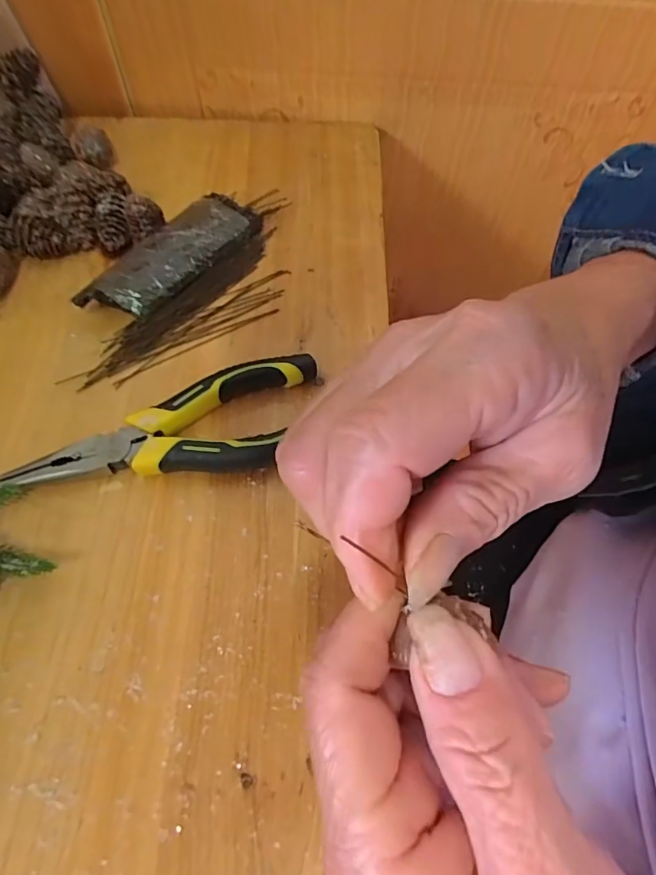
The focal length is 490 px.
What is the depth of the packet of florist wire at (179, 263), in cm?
28.9
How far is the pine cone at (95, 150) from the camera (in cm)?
33.6
